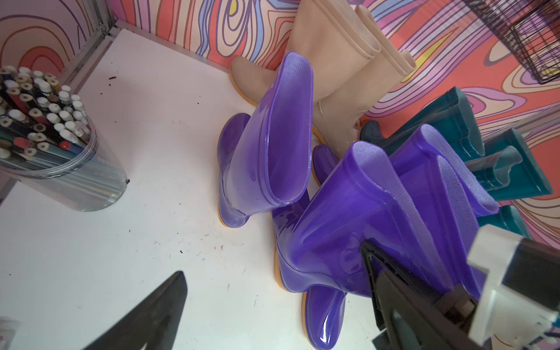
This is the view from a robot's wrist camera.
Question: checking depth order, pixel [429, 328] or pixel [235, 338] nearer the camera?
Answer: Pixel [429, 328].

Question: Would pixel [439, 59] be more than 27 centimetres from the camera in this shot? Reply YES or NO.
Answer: YES.

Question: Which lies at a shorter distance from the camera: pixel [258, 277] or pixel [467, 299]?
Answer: Pixel [467, 299].

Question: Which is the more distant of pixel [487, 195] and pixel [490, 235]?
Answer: Pixel [487, 195].

